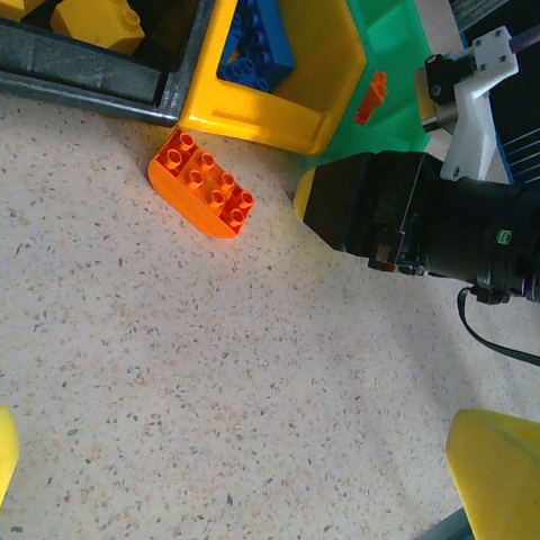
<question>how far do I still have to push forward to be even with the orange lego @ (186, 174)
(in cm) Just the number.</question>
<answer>16.6</answer>
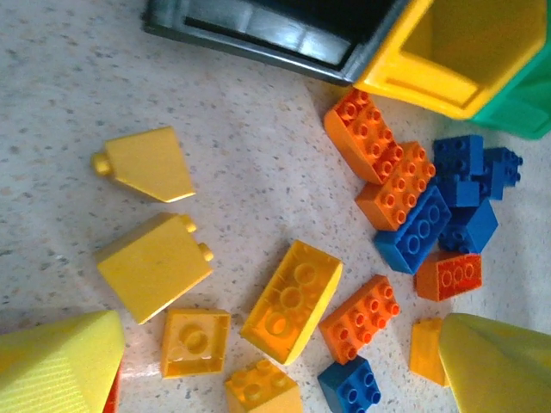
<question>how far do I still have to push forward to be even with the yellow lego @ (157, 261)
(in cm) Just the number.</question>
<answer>4.8</answer>
